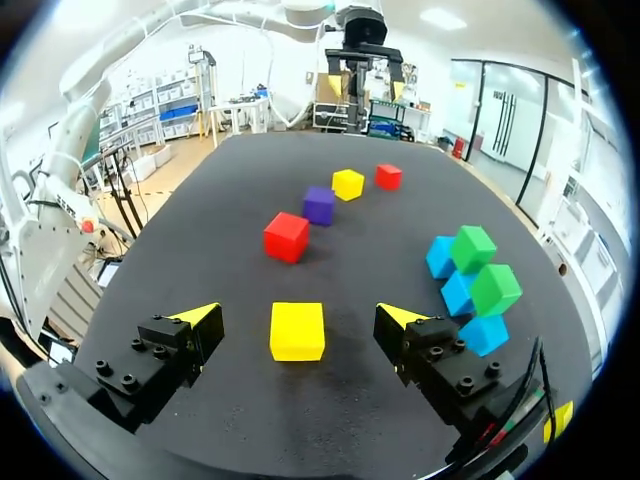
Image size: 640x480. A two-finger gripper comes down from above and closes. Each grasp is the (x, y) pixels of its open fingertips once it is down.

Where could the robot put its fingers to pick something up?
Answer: [[247, 240], [322, 260]]

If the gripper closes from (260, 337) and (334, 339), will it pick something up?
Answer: Yes

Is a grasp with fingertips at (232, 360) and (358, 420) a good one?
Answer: No

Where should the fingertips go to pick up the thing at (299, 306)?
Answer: [[257, 337], [336, 337]]

